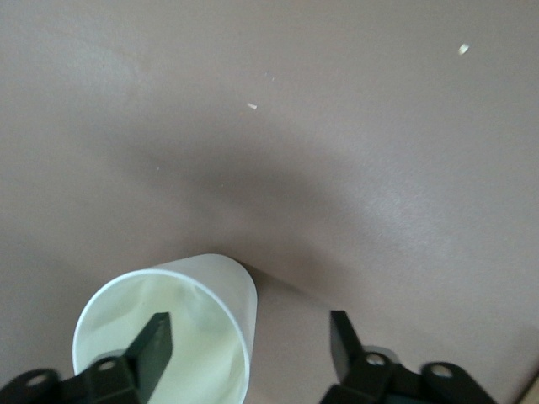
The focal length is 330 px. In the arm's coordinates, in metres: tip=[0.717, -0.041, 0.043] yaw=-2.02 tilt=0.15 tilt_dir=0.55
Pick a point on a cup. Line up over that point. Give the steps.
Cup: at (210, 290)
Spot straight below the gripper: (250, 321)
Offset right in the picture ≈ -0.008 m
Offset up in the picture ≈ 0.027 m
Picture right, in the arm's axes = (cos(yaw), sin(yaw)) = (cos(-2.02), sin(-2.02)) = (-0.434, -0.901)
Picture up, in the arm's axes = (-sin(yaw), cos(yaw)) = (0.901, -0.434)
Move = offset right · picture right + offset up · picture up = -0.008 · (-0.434, -0.901) + 0.027 · (0.901, -0.434) = (0.028, -0.005) m
Target = tip + move = (0.717, -0.041) + (0.028, -0.005) = (0.745, -0.046) m
Length of the move = √(0.028² + (-0.005)²) = 0.028 m
Lined up to begin with (within 0.02 m)? 0.028 ≥ 0.02, so no
